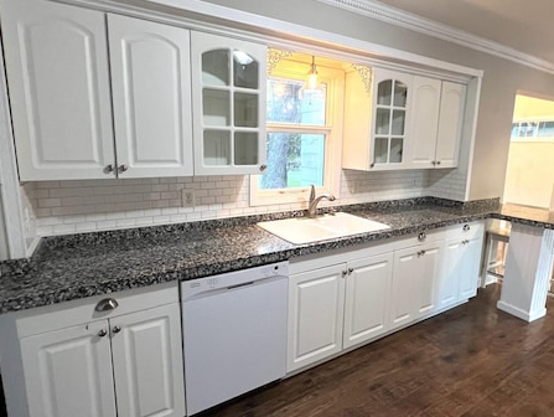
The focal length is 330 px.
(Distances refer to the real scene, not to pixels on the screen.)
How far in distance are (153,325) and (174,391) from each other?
393 millimetres

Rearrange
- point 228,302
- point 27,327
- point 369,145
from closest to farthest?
point 27,327
point 228,302
point 369,145

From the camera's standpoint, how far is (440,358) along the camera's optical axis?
2.33 m

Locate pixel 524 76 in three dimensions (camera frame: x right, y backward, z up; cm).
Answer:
(261, -336, 139)

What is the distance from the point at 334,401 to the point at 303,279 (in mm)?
720

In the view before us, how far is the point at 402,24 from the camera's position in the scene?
2452 mm

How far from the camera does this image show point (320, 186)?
2.73 metres

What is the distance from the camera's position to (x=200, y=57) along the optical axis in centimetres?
173

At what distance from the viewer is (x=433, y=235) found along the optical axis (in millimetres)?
2555

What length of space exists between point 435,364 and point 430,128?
1826mm

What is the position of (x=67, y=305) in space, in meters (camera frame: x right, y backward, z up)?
(-0.82, -1.37, -0.38)

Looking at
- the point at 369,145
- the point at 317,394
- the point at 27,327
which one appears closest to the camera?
the point at 27,327

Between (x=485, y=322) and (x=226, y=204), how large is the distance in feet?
7.85

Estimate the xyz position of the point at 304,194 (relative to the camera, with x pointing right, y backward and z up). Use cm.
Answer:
(22, -261, 11)

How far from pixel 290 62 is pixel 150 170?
130cm

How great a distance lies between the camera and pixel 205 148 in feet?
6.18

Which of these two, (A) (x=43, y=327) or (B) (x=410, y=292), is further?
(B) (x=410, y=292)

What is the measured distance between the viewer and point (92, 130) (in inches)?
62.0

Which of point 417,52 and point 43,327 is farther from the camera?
point 417,52

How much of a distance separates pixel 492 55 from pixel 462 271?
2045 millimetres

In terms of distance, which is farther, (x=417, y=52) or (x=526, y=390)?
(x=417, y=52)

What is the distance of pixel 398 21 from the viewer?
242 cm

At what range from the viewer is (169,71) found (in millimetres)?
1669
